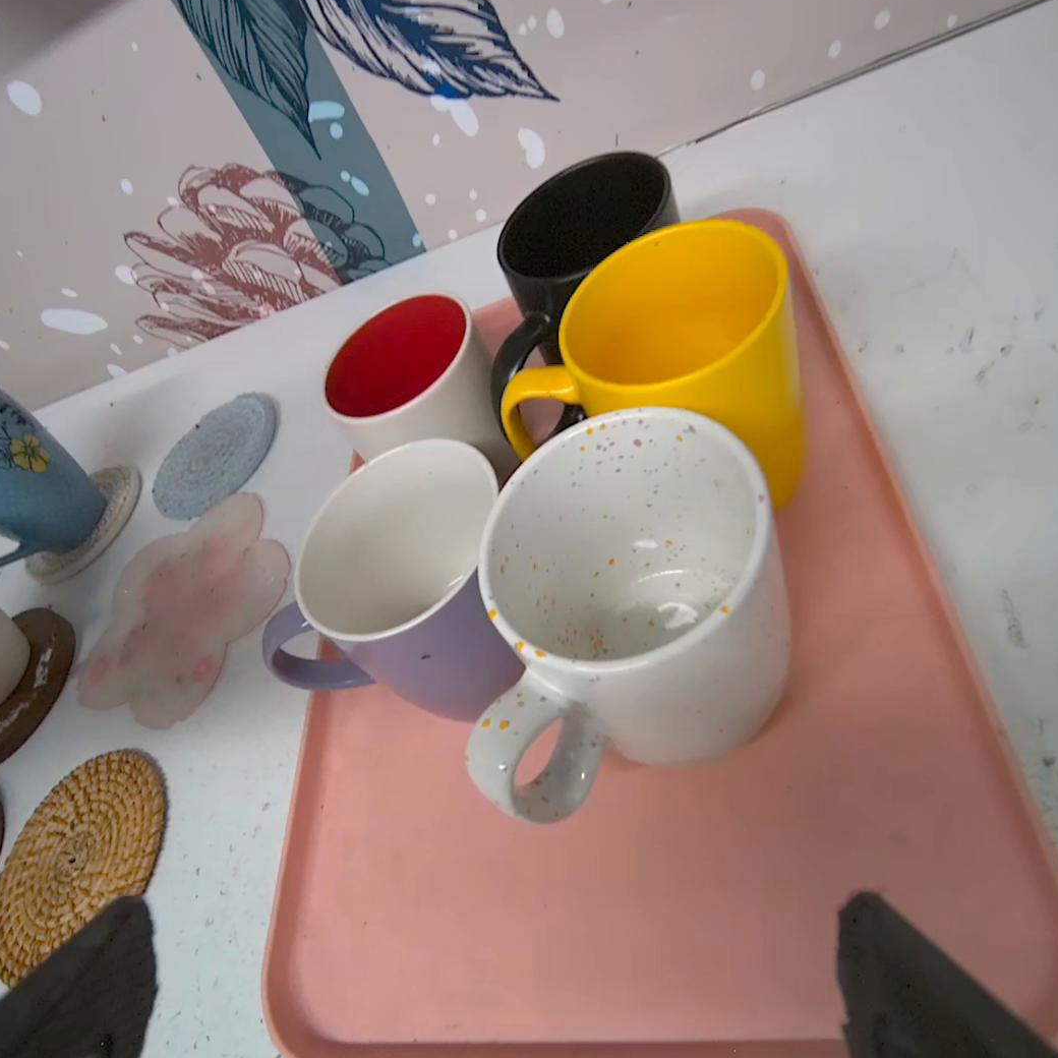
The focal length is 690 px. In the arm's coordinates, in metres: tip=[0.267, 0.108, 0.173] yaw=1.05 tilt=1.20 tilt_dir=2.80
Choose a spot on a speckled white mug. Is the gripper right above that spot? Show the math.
Speckled white mug: at (632, 569)
Going straight down, the gripper lands at: (713, 1039)
Error right in the image ≈ 0.002 m
Error up in the image ≈ 0.151 m
Image right, in the arm's axes = (cos(yaw), sin(yaw)) = (cos(1.05), sin(1.05)) = (0.498, 0.867)
Image up, in the arm's axes = (-sin(yaw), cos(yaw)) = (-0.867, 0.498)
Move = error right × image right + error up × image up = 0.002 × (0.498, 0.867) + 0.151 × (-0.867, 0.498) = (-0.130, 0.077) m
New position = tip + move = (0.267, 0.108) + (-0.130, 0.077) = (0.137, 0.185) m
Length of the move = √((-0.130)² + 0.077²) = 0.151 m
Lined up (within 0.02 m)? 0.151 ≥ 0.02, so no
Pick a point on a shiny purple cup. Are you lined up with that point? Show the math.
Shiny purple cup: at (388, 561)
Going straight down, the gripper lands at: (713, 1039)
Error right in the image ≈ -0.094 m
Error up in the image ≈ 0.160 m
Image right, in the arm's axes = (cos(yaw), sin(yaw)) = (cos(1.05), sin(1.05)) = (0.498, 0.867)
Image up, in the arm's axes = (-sin(yaw), cos(yaw)) = (-0.867, 0.498)
Move = error right × image right + error up × image up = -0.094 × (0.498, 0.867) + 0.160 × (-0.867, 0.498) = (-0.186, -0.002) m
New position = tip + move = (0.267, 0.108) + (-0.186, -0.002) = (0.081, 0.106) m
Length of the move = √((-0.186)² + (-0.002)²) = 0.186 m
Lined up (within 0.02 m)? 0.186 ≥ 0.02, so no
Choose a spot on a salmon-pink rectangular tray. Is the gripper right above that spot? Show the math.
Salmon-pink rectangular tray: at (625, 942)
Going straight down, the gripper lands at: (713, 1039)
Error right in the image ≈ -0.023 m
Error up in the image ≈ 0.027 m
Image right, in the arm's axes = (cos(yaw), sin(yaw)) = (cos(1.05), sin(1.05)) = (0.498, 0.867)
Image up, in the arm's axes = (-sin(yaw), cos(yaw)) = (-0.867, 0.498)
Move = error right × image right + error up × image up = -0.023 × (0.498, 0.867) + 0.027 × (-0.867, 0.498) = (-0.035, -0.006) m
New position = tip + move = (0.267, 0.108) + (-0.035, -0.006) = (0.232, 0.102) m
Length of the move = √((-0.035)² + (-0.006)²) = 0.036 m
Lined up (within 0.02 m)? 0.036 ≥ 0.02, so no
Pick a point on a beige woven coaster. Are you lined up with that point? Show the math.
Beige woven coaster: at (82, 858)
Going straight down, the gripper lands at: (713, 1039)
Error right in the image ≈ -0.299 m
Error up in the image ≈ 0.085 m
Image right, in the arm's axes = (cos(yaw), sin(yaw)) = (cos(1.05), sin(1.05)) = (0.498, 0.867)
Image up, in the arm's axes = (-sin(yaw), cos(yaw)) = (-0.867, 0.498)
Move = error right × image right + error up × image up = -0.299 × (0.498, 0.867) + 0.085 × (-0.867, 0.498) = (-0.223, -0.217) m
New position = tip + move = (0.267, 0.108) + (-0.223, -0.217) = (0.044, -0.109) m
Length of the move = √((-0.223)² + (-0.217)²) = 0.311 m
Lined up (within 0.02 m)? 0.311 ≥ 0.02, so no
